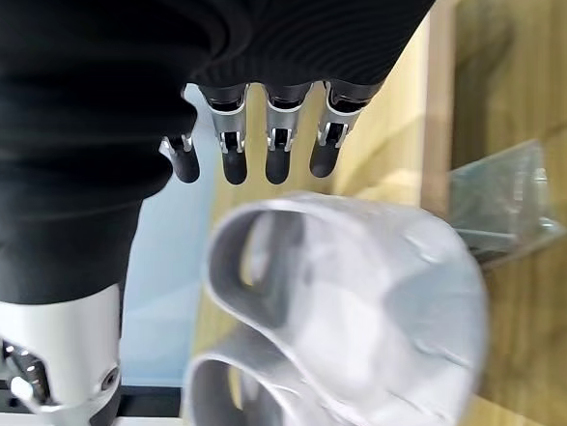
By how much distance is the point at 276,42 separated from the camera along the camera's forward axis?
0.210 feet

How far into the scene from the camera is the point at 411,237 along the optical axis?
0.13 meters

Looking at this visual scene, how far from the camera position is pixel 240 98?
0.13m

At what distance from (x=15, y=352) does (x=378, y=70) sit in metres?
0.11

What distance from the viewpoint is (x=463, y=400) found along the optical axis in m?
0.11

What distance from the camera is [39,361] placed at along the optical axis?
67mm

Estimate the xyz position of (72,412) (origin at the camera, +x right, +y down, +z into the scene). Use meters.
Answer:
(-0.058, 0.055, 0.077)

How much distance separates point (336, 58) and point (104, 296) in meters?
0.08

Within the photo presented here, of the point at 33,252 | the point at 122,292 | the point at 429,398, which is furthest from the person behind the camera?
the point at 429,398

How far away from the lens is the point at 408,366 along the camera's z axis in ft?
0.39

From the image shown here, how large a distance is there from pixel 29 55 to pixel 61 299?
4.8 cm

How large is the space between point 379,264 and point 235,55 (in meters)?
0.10

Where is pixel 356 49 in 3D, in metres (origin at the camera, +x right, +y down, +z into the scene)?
(0.016, -0.036, 0.071)

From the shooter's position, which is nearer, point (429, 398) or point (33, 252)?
point (33, 252)

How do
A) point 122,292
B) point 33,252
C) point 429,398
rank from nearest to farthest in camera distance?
point 33,252
point 122,292
point 429,398

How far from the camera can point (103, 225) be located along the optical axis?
0.190ft

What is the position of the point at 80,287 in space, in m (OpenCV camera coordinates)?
(-0.044, 0.016, 0.062)

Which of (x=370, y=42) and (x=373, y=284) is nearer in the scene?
(x=370, y=42)

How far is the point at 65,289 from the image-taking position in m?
0.06

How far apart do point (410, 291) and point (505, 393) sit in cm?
21.2

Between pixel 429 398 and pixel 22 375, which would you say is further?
pixel 429 398

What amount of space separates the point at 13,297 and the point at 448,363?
13.7 cm

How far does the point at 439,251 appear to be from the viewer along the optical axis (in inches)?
4.92
